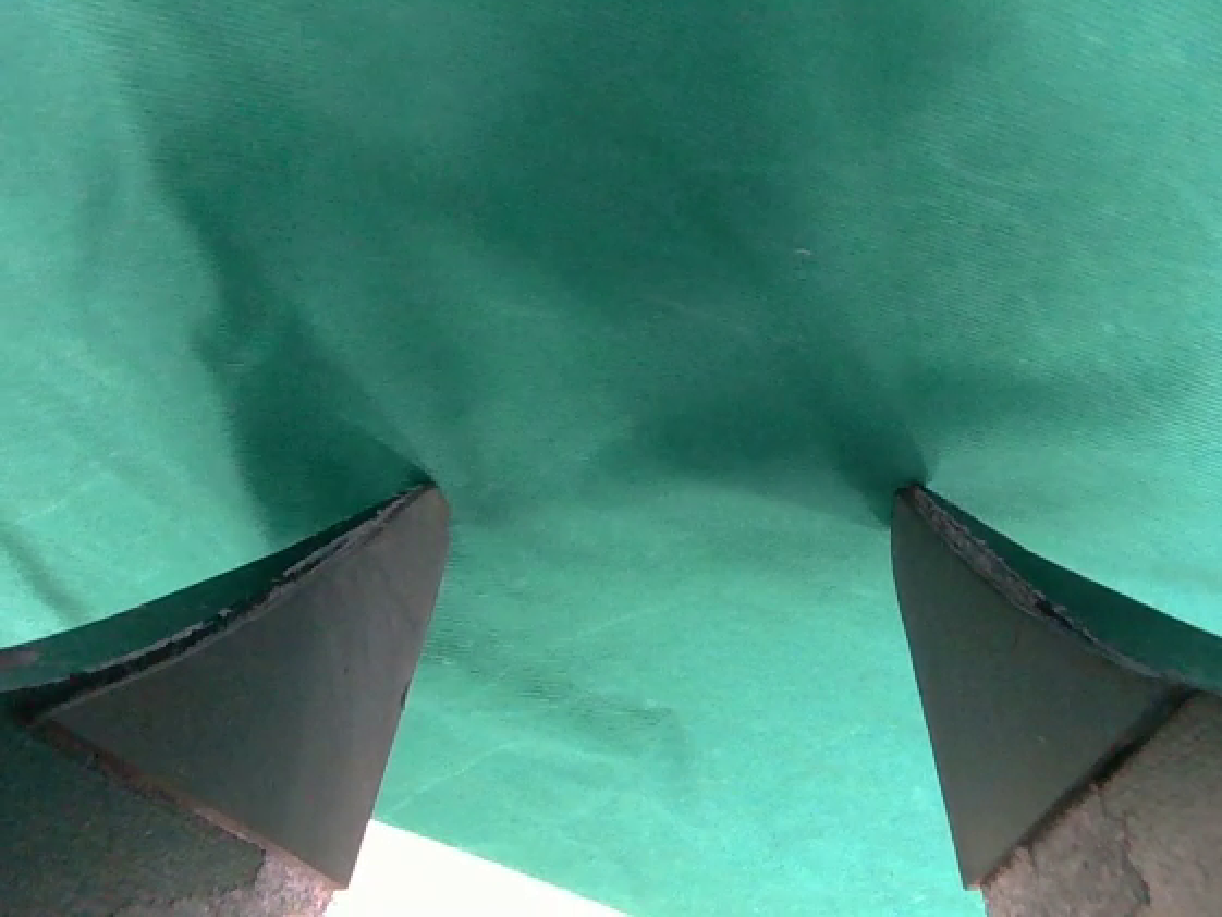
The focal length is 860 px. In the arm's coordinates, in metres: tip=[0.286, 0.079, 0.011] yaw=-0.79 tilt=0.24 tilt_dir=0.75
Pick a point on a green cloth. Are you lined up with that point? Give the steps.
Green cloth: pixel (676, 214)
Spot straight below the gripper: (663, 502)
Error right in the image ≈ 0.003 m
Error up in the image ≈ 0.056 m
Image right, in the arm's axes = (cos(yaw), sin(yaw)) = (cos(-0.79), sin(-0.79)) = (0.704, -0.710)
Image up, in the arm's axes = (-sin(yaw), cos(yaw)) = (0.710, 0.704)
Move = error right × image right + error up × image up = 0.003 × (0.704, -0.710) + 0.056 × (0.710, 0.704) = (0.042, 0.037) m
Target = tip + move = (0.286, 0.079) + (0.042, 0.037) = (0.328, 0.116) m
Distance to move = √(0.042² + 0.037²) = 0.056 m
Lined up (within 0.02 m)? 0.056 ≥ 0.02, so no
